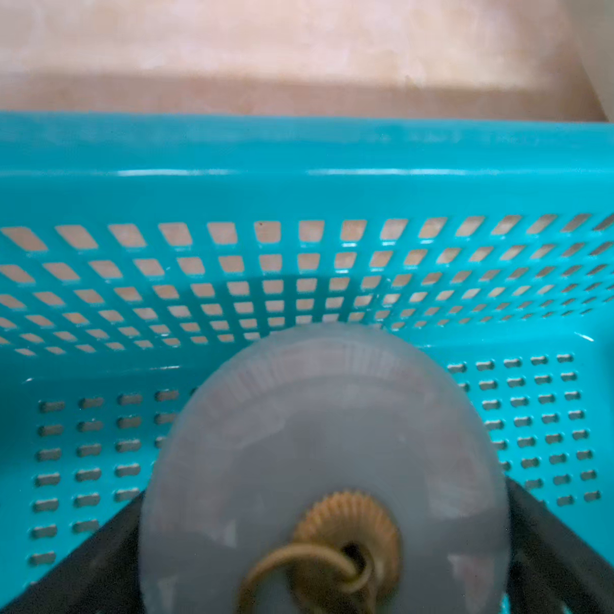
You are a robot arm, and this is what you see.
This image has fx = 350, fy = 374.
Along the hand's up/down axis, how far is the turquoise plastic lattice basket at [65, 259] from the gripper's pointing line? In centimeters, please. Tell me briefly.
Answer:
5.9 centimetres up in the tool frame.
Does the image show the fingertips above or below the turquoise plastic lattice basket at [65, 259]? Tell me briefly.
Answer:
The fingertips appear below the turquoise plastic lattice basket at [65, 259] in the image.
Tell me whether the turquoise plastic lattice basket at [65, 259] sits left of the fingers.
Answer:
yes
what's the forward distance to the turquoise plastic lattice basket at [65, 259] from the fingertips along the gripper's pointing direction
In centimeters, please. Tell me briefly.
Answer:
Estimated 1.7 centimetres.
